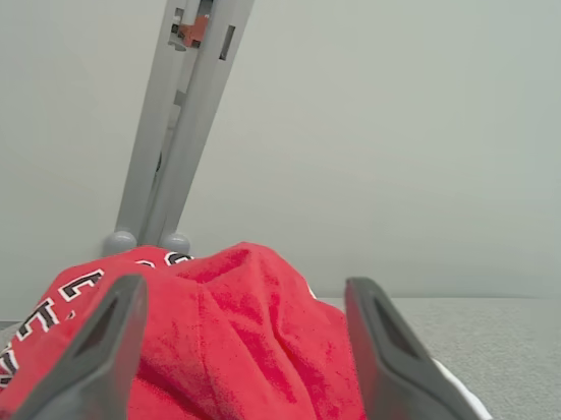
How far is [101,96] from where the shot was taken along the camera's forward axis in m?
0.50

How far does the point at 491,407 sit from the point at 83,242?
463 millimetres

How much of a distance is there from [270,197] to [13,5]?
0.36 metres

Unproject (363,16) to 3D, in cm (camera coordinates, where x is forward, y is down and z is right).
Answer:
(56.7, -20.8, 8.9)

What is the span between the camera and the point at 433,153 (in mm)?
725

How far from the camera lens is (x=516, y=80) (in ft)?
2.31

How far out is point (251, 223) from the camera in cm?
67.6

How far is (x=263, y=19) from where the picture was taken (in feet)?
1.73

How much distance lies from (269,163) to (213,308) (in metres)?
0.46

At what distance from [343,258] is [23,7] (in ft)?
1.79

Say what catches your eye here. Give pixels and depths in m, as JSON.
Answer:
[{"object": "red clothing", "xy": [237, 413], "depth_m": 0.155}]

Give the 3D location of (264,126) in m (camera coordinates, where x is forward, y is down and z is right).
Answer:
(0.600, -0.098, -0.020)

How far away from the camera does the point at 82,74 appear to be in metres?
0.48

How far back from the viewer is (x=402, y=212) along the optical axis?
2.534ft

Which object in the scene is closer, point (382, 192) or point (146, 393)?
point (146, 393)

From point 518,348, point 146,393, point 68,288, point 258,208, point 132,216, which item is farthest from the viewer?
point 258,208

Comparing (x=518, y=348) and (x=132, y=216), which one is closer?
(x=518, y=348)

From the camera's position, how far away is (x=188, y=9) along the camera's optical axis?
0.50m
